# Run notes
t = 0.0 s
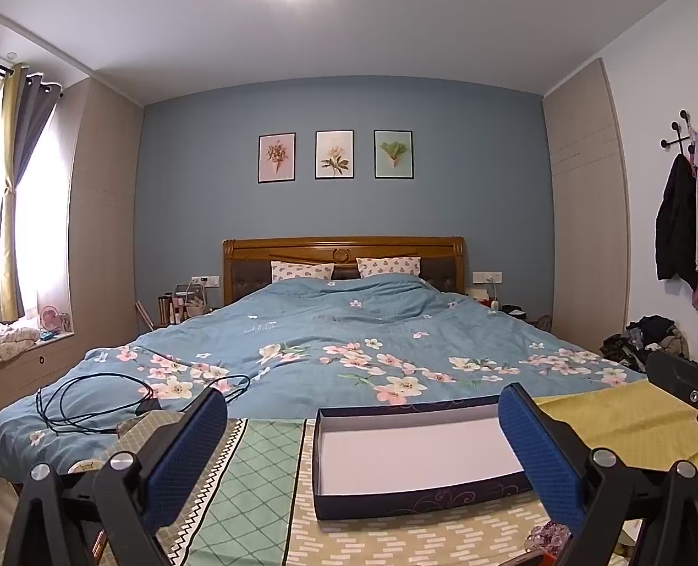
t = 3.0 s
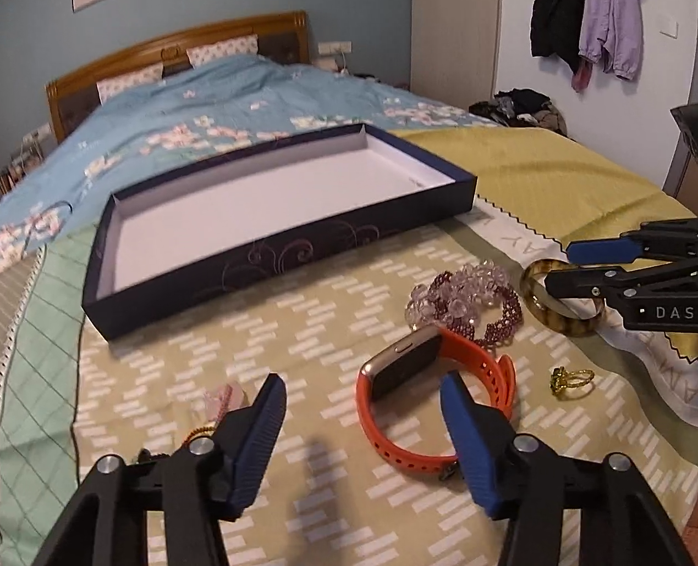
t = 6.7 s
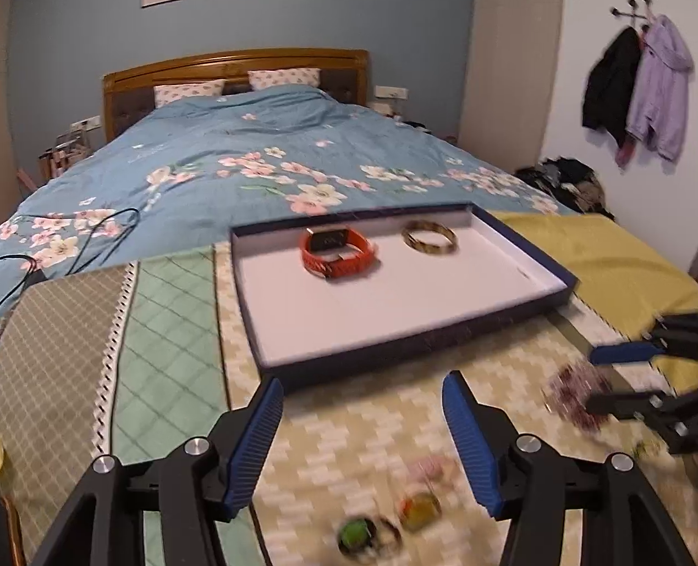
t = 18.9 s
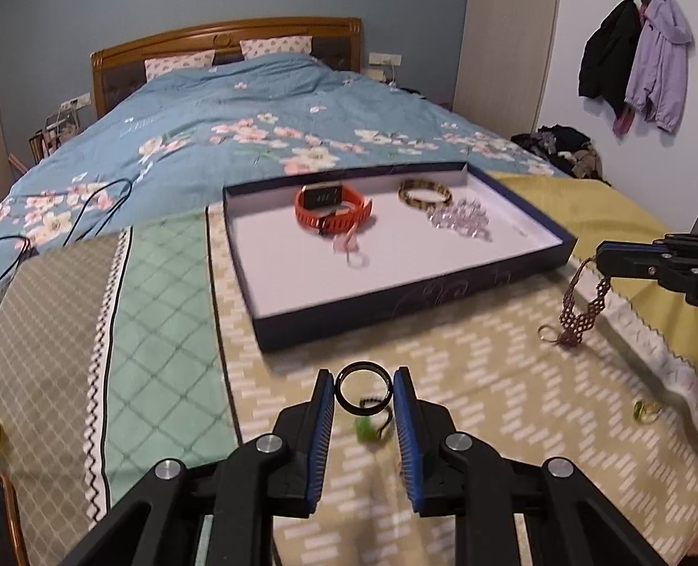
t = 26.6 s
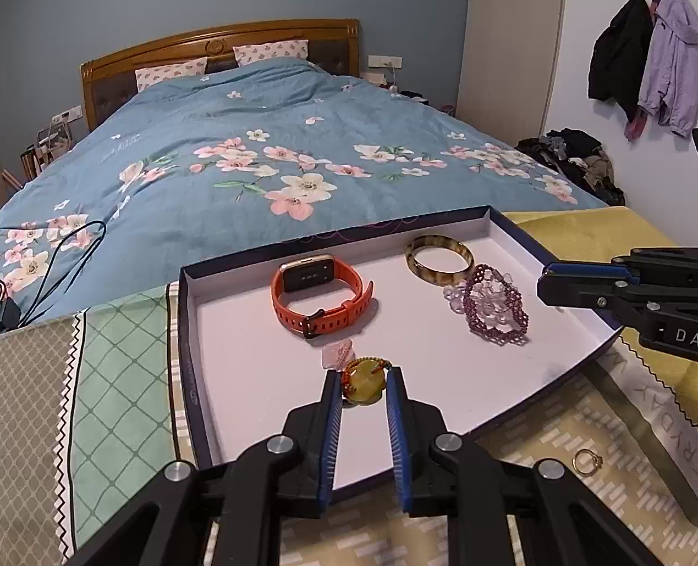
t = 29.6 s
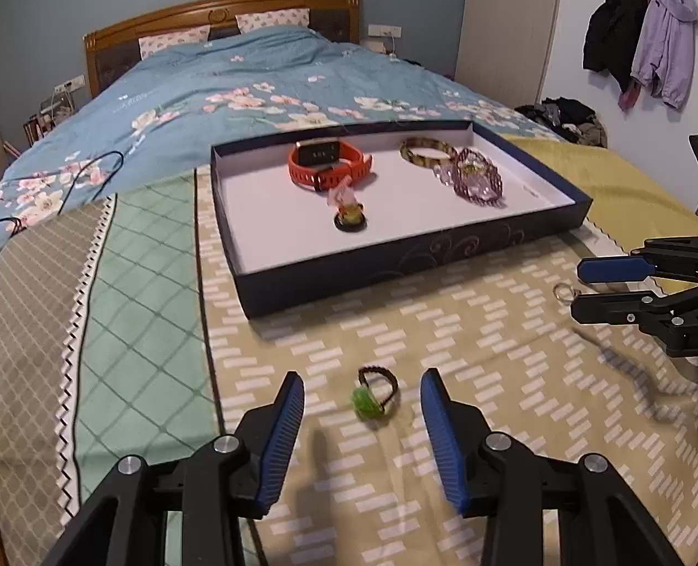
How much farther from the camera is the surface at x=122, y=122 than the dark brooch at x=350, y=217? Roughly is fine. 46 cm
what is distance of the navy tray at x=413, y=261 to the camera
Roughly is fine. 20 cm
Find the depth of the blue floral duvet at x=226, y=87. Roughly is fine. 73 cm
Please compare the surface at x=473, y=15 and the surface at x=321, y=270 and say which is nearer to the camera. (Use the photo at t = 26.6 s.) The surface at x=321, y=270
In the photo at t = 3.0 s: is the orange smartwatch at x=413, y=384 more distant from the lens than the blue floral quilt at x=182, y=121 No
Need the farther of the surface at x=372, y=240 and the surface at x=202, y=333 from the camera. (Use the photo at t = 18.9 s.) The surface at x=372, y=240
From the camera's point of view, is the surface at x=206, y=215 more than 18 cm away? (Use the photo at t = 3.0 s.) Yes
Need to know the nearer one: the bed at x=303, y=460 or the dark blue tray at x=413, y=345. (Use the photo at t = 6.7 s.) The bed
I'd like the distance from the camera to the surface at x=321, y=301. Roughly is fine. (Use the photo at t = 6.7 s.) 28 cm
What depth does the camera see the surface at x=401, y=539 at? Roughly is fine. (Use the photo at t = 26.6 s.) 13 cm
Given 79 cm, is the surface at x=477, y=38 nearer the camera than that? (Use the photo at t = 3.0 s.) No
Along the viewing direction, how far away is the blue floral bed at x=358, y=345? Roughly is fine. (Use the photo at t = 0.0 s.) 103 cm
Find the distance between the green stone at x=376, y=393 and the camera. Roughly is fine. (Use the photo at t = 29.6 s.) 15 cm
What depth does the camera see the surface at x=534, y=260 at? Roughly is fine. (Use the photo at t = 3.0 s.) 22 cm
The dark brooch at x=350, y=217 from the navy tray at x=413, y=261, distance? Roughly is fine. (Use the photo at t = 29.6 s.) 6 cm
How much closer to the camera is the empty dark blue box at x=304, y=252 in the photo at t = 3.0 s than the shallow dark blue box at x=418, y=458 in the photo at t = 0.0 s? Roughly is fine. 14 cm
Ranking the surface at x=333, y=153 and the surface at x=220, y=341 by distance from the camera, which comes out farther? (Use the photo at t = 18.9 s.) The surface at x=333, y=153
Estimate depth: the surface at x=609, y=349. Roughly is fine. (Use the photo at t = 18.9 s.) 21 cm
